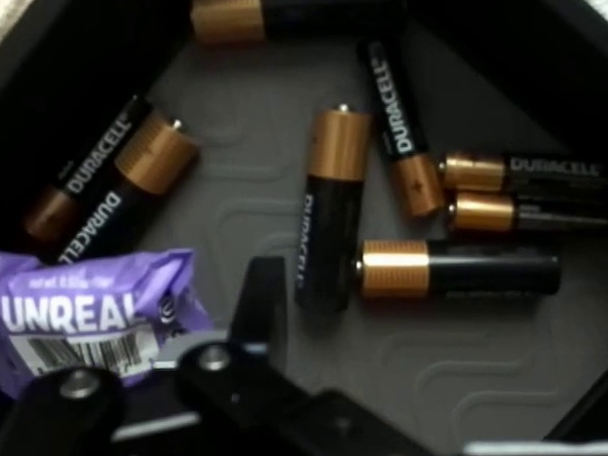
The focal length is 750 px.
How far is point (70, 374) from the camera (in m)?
0.107
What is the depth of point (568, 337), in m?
0.196
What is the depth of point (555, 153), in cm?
18.7
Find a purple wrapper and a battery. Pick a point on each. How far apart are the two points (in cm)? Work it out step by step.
Purple wrapper: at (88, 313), depth ≈ 15.6 cm
Battery: at (340, 137), depth ≈ 17.4 cm
Gap in the image plane ≈ 6.4 cm
Depth gap = 17.4 - 15.6 = 1.8 cm
Total distance = sqrt(gap in the image plane^2 + depth gap^2) = sqrt(6.4^2 + 1.8^2) = 6.6 cm
